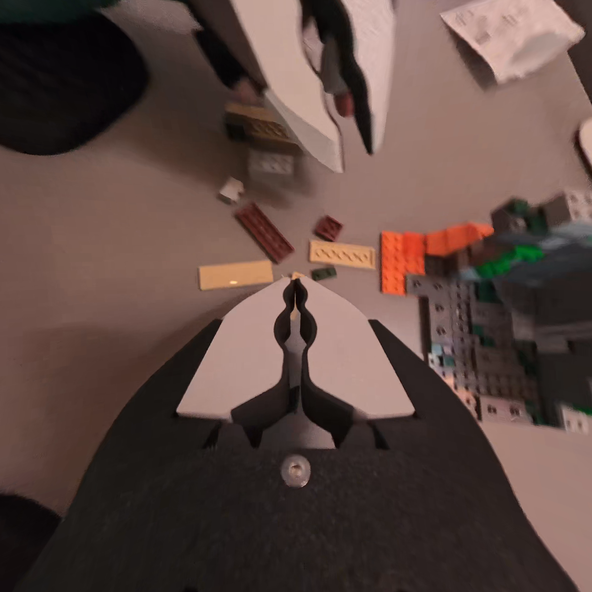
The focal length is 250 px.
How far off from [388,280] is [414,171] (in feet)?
0.340

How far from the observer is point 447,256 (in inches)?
7.28

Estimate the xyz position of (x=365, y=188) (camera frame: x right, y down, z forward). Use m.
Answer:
(0.056, -0.087, 0.200)

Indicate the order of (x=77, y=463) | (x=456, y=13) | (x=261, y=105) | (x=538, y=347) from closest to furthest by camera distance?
(x=77, y=463), (x=538, y=347), (x=261, y=105), (x=456, y=13)

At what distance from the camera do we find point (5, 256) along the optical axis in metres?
0.157

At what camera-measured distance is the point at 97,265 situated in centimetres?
16.3

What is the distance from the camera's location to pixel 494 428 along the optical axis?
0.549 ft

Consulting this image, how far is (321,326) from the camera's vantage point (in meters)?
0.093

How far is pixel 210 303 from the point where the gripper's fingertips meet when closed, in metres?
0.063

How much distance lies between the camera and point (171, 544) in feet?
0.133

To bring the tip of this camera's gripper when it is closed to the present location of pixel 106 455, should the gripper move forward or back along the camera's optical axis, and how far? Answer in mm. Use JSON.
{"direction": "back", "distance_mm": 89}

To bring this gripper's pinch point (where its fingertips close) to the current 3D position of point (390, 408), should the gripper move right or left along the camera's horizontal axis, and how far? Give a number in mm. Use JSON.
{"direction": "right", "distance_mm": 24}

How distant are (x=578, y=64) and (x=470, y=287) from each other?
12.12 inches

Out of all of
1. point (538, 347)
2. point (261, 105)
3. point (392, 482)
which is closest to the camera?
point (392, 482)

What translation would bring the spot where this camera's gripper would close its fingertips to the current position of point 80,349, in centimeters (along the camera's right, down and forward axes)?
(-13.0, 4.1, 0.6)

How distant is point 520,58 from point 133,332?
414 mm

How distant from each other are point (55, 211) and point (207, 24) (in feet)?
0.497

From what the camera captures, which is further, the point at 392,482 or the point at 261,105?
the point at 261,105

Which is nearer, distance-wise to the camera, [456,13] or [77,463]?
[77,463]

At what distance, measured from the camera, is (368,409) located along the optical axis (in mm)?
65

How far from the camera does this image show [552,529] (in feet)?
0.514

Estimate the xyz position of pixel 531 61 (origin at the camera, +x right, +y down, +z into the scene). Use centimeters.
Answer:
(23.1, -23.0, 24.3)

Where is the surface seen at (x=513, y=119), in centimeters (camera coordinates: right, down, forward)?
(20.8, -16.9, 23.7)

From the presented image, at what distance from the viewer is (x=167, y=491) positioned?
4.7 centimetres

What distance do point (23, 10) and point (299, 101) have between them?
207mm

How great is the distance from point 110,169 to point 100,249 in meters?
0.063

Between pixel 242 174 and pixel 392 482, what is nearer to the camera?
pixel 392 482
